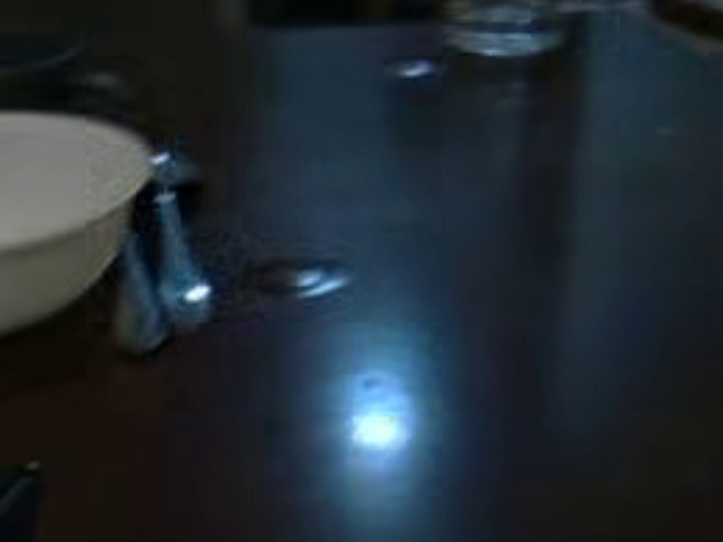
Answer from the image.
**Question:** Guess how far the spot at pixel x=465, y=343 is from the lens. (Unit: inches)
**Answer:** 15.2 inches

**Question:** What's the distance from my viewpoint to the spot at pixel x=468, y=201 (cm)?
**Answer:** 51.5 centimeters

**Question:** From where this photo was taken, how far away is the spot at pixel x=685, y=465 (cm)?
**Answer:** 31.5 centimeters

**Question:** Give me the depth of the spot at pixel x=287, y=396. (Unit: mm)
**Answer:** 355 millimeters

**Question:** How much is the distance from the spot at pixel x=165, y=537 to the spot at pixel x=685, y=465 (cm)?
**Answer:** 14.3 centimeters

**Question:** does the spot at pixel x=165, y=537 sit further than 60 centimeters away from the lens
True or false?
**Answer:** False

